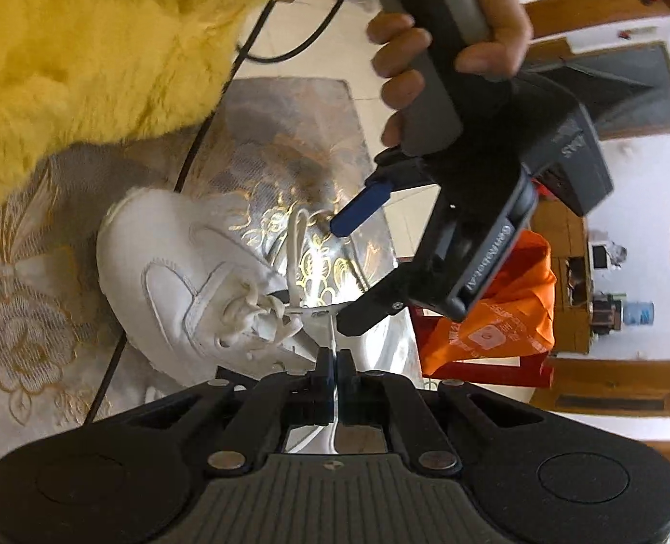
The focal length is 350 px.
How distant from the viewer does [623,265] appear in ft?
8.93

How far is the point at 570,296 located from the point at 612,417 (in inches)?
50.33

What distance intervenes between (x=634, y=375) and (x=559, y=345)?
0.95m

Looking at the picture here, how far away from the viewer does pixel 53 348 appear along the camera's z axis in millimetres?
160

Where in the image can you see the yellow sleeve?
(73, 50)

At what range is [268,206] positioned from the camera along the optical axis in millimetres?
272

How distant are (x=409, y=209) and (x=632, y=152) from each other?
2643mm

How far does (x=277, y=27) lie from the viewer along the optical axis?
119.6 centimetres

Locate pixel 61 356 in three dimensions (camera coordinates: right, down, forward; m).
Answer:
(-0.160, 0.050, 0.163)

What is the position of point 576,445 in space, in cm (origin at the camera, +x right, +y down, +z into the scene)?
(4.6, 3.3, 5.2)

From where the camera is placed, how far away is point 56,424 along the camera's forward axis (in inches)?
6.06

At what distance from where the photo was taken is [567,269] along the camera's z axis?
9.769 feet

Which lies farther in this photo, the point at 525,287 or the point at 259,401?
the point at 525,287

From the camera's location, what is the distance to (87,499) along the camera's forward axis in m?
0.04

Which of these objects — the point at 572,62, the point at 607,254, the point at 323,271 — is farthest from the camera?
the point at 607,254

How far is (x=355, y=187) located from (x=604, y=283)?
3.73 metres

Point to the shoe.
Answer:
(184, 281)

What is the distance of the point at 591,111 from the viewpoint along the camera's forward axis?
242.4cm

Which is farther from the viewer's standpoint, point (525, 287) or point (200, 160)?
point (525, 287)
